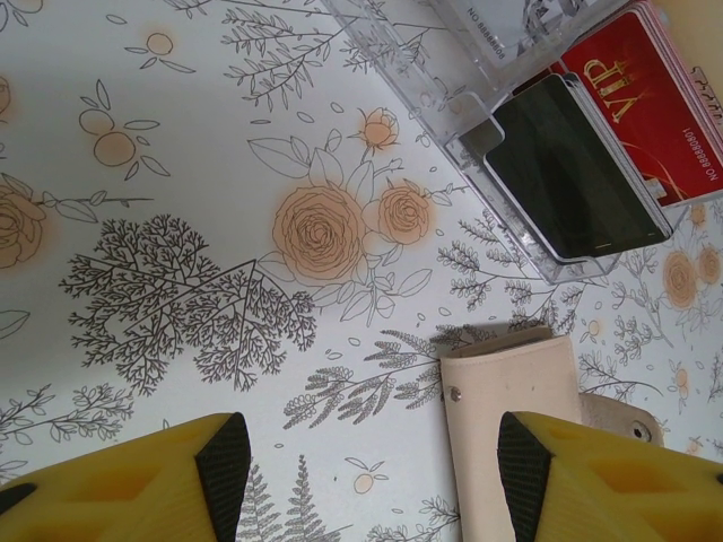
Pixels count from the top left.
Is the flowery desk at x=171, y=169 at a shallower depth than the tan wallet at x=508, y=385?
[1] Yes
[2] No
1
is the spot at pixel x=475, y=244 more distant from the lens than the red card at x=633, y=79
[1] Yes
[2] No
1
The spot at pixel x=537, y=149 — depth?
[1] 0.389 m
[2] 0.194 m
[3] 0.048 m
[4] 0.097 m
2
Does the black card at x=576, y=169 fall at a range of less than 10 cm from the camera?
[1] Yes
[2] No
2
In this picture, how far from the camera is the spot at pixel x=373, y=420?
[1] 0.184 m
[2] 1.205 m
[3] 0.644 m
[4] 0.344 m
1
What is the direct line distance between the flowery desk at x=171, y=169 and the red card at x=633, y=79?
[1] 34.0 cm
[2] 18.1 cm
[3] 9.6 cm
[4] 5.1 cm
2
